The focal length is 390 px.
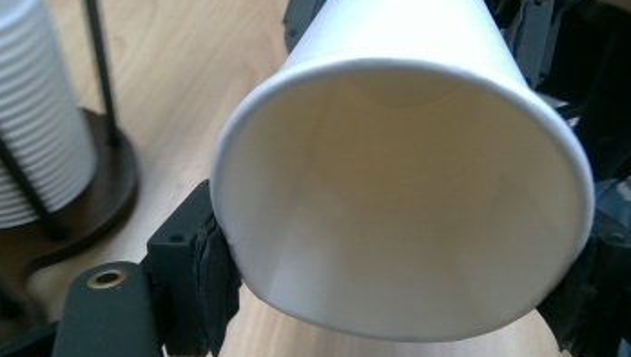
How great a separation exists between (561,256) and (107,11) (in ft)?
1.223

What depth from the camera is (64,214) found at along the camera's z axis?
200mm

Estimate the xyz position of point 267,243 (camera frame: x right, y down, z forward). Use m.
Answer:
(-0.010, 0.014, 0.086)

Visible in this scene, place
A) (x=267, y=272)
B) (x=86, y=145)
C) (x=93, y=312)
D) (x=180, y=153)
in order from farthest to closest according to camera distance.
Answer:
1. (x=180, y=153)
2. (x=86, y=145)
3. (x=267, y=272)
4. (x=93, y=312)

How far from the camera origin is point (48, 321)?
0.582ft

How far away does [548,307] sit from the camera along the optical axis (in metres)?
0.075

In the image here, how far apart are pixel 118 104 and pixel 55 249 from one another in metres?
0.117

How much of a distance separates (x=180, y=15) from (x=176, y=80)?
90 mm

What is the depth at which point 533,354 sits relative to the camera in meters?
0.216

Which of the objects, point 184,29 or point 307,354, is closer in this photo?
point 307,354

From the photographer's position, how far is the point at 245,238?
8.0 cm

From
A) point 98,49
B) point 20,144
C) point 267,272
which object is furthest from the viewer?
point 98,49

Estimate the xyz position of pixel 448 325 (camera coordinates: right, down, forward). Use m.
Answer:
(0.029, 0.031, 0.082)

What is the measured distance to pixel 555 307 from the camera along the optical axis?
0.240 feet

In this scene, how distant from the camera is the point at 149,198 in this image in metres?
0.229

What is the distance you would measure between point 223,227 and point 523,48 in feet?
0.325

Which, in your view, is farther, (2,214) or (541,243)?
(2,214)

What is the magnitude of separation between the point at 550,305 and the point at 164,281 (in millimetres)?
73

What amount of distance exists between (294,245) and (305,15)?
2.83 inches

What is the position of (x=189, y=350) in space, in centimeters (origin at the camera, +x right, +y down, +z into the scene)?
(-2.3, 3.2, 7.3)

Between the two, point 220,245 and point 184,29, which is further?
point 184,29

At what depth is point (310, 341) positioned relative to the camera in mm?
195

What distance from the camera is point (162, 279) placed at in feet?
0.225
